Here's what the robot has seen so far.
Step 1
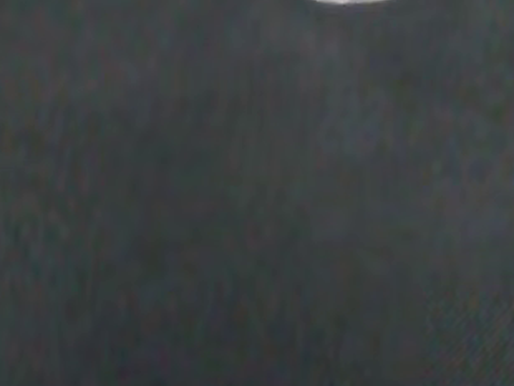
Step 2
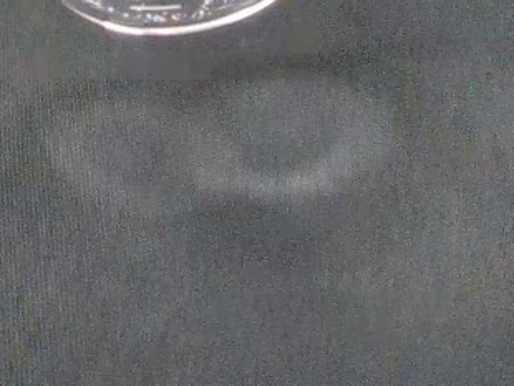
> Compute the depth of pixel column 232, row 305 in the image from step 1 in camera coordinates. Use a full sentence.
Relative to the camera, pixel column 232, row 305 in the image from step 1 sits at a depth of 16.4 centimeters.
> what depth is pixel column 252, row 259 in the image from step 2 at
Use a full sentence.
The distance between the lens and pixel column 252, row 259 in the image from step 2 is 15.9 centimeters.
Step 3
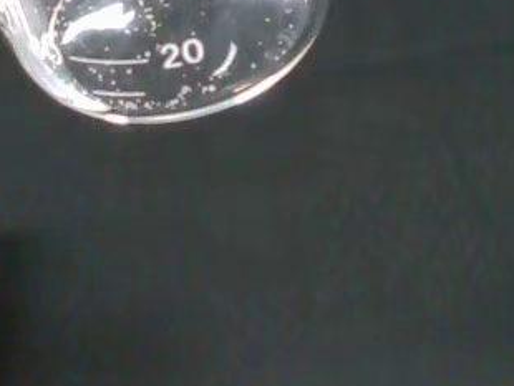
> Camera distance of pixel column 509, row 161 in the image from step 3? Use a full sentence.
From the look of it, pixel column 509, row 161 in the image from step 3 is 53.6 centimeters from the camera.
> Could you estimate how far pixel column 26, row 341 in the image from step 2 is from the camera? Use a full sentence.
Looking through the camera, pixel column 26, row 341 in the image from step 2 is about 14.9 centimeters away.
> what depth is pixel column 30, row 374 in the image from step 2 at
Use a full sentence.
Looking through the camera, pixel column 30, row 374 in the image from step 2 is about 14.5 centimeters away.
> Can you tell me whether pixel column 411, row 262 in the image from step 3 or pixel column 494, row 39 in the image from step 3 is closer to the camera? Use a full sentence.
Comparing pixel column 411, row 262 in the image from step 3 and pixel column 494, row 39 in the image from step 3, the smaller distance from the camera belongs to pixel column 411, row 262 in the image from step 3.
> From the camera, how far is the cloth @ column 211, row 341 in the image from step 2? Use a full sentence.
The cloth @ column 211, row 341 in the image from step 2 is at a depth of 15.0 centimeters.
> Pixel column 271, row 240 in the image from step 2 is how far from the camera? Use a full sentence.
Pixel column 271, row 240 in the image from step 2 is at a depth of 16.1 centimeters.
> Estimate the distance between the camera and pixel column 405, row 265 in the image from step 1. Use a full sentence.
From the look of it, pixel column 405, row 265 in the image from step 1 is 16.6 centimeters from the camera.
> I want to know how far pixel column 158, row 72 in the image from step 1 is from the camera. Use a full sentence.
From the look of it, pixel column 158, row 72 in the image from step 1 is 19.3 centimeters from the camera.
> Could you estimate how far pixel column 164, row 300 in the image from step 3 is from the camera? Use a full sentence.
In camera coordinates, pixel column 164, row 300 in the image from step 3 has a depth of 47.9 centimeters.
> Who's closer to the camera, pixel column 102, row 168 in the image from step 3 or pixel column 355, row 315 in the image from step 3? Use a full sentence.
Between pixel column 102, row 168 in the image from step 3 and pixel column 355, row 315 in the image from step 3, the lens is nearest to pixel column 355, row 315 in the image from step 3.
